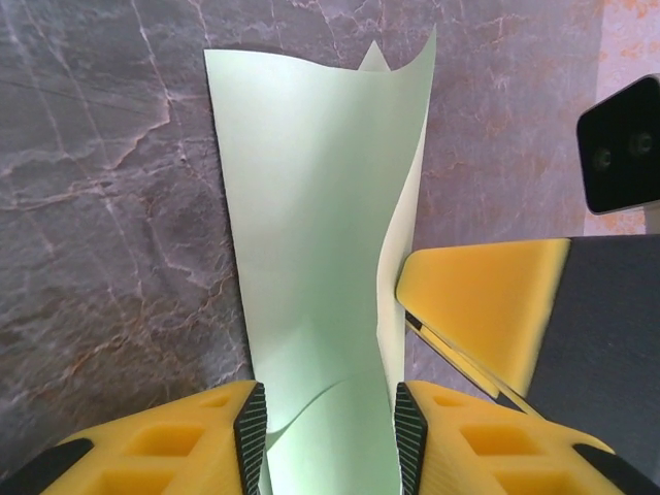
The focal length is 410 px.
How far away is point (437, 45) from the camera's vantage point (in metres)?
0.169

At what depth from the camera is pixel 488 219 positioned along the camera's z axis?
23.4cm

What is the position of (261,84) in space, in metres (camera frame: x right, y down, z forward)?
(-0.016, -0.041, 0.100)

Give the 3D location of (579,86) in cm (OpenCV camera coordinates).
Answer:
(25.5, -16.3, 40.4)

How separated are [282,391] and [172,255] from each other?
52mm

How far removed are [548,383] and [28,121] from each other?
0.356ft

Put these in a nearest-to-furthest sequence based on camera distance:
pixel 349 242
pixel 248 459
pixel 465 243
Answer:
pixel 248 459 < pixel 349 242 < pixel 465 243

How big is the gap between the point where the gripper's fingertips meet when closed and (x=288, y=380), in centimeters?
2.5

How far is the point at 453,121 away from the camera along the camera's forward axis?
18.6 cm

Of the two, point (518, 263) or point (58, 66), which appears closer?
point (58, 66)

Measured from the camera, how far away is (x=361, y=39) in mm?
129

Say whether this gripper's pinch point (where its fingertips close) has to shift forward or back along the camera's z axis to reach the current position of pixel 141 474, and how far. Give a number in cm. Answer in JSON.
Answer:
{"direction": "back", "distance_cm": 3.6}

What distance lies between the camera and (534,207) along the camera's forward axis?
1.024 ft

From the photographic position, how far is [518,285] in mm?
89

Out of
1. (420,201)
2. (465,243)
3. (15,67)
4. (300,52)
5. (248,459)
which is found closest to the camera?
(15,67)

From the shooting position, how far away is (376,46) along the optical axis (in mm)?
136

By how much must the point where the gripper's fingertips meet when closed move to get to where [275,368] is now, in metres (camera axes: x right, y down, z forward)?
(-0.015, -0.002, 0.018)

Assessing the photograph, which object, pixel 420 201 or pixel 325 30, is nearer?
pixel 325 30

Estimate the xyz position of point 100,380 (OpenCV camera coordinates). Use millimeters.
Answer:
(-43, 25, 77)

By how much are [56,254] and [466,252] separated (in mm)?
87

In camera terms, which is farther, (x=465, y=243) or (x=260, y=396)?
(x=465, y=243)

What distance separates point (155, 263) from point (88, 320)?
0.053 ft

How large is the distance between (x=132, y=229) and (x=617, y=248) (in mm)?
100

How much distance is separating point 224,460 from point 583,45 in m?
0.497

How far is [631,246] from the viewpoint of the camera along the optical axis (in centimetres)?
8.5

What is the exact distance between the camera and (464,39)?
18.8 cm

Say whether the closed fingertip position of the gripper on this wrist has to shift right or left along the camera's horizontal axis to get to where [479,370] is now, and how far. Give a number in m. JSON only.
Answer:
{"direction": "right", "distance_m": 0.037}
